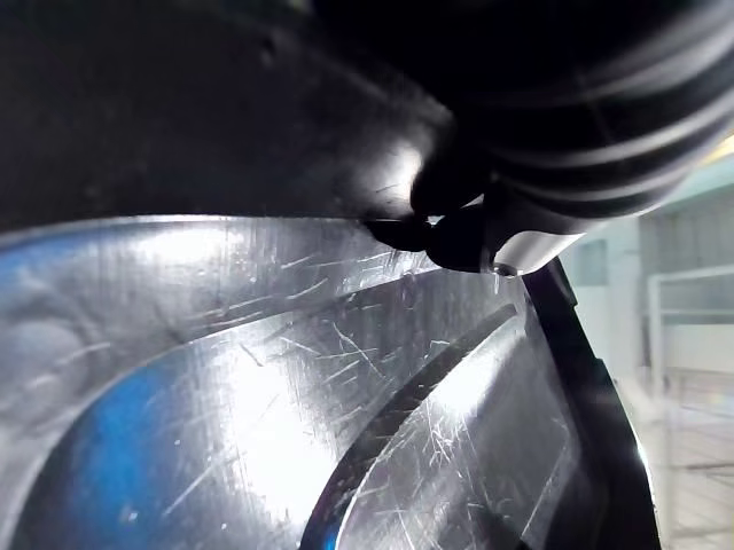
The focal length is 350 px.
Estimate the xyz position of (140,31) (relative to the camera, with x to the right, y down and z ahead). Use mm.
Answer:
(-28, -30, 41)

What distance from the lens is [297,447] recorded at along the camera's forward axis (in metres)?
0.09

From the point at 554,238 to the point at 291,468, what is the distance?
8.3cm

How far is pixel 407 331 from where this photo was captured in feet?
0.45

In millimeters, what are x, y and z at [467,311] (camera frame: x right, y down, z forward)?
(46, 12, 175)

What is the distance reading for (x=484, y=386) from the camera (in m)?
0.17

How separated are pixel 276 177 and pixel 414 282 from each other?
8.0cm

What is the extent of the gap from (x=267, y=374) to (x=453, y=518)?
0.10m

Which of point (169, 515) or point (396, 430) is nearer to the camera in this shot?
point (169, 515)

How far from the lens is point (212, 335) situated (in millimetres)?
77

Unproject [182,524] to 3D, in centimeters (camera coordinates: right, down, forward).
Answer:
(-3.7, 4.5, 6.7)

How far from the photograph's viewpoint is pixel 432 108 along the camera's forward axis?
0.07m

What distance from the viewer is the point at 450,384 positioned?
152mm

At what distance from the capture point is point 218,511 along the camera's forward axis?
72mm

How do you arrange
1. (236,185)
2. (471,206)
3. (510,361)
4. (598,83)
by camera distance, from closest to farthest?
1. (598,83)
2. (236,185)
3. (471,206)
4. (510,361)

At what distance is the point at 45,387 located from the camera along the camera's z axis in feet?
0.18

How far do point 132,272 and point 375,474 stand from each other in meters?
0.09

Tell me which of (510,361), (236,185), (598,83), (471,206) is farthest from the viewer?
(510,361)

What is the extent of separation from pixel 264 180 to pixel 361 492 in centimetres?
9.0

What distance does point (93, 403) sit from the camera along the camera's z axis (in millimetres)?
61

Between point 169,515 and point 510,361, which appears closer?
point 169,515

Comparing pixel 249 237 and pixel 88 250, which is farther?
pixel 249 237

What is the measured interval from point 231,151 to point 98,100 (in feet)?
0.07
